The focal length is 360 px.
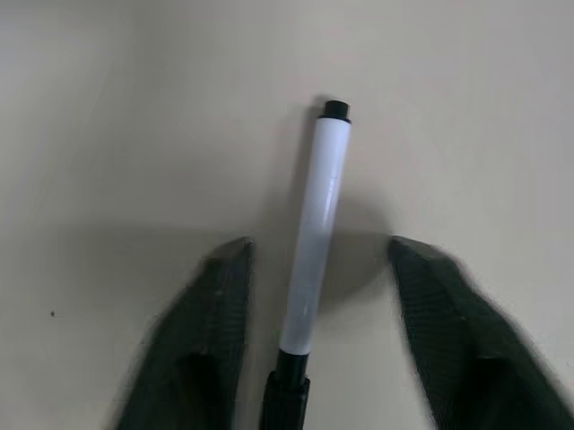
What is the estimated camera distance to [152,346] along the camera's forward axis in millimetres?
63

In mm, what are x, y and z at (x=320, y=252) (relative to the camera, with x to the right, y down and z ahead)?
(9, 10, 99)

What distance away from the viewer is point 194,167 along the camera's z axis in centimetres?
10.7

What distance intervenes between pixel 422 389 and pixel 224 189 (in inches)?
2.91

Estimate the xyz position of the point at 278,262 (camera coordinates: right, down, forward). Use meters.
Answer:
(-0.002, 0.014, 0.105)

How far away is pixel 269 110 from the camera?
0.10m

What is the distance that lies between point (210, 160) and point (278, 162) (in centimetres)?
2.1

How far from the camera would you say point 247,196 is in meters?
0.11

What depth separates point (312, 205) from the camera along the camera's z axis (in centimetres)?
9.9

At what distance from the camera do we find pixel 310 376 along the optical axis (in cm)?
10.3

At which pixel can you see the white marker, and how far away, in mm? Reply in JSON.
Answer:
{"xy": [314, 233], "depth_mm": 99}

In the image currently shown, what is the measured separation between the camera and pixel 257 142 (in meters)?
0.10

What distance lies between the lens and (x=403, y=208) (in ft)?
0.34

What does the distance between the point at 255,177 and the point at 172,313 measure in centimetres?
5.0
